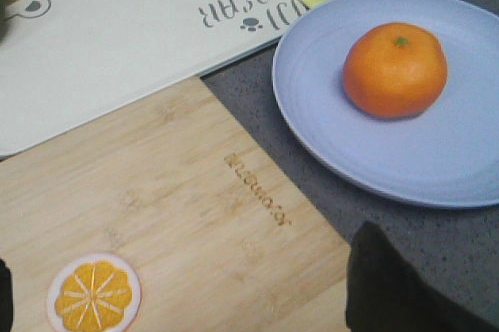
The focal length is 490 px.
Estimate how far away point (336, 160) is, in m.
0.37
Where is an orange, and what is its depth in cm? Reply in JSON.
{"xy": [395, 67], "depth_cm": 35.6}
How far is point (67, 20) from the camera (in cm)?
47.4
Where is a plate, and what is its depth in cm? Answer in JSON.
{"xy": [444, 157], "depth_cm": 37.2}
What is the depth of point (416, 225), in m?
0.34
